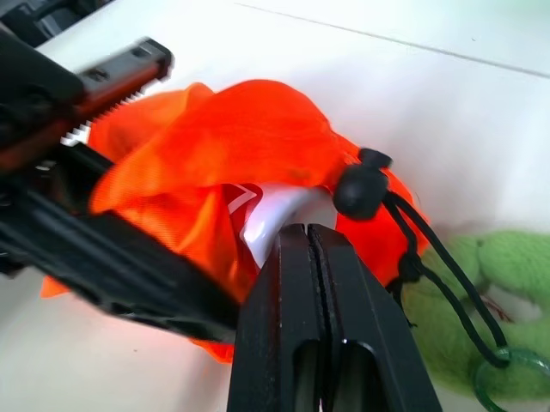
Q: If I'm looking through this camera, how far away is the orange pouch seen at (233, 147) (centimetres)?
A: 9.0 centimetres
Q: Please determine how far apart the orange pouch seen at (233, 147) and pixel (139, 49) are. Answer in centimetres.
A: 5.3 centimetres
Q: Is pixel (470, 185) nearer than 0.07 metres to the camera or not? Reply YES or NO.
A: NO
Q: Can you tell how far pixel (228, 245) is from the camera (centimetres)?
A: 9.4 centimetres
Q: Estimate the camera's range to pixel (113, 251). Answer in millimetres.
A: 82 millimetres
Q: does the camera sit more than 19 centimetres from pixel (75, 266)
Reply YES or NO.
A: NO
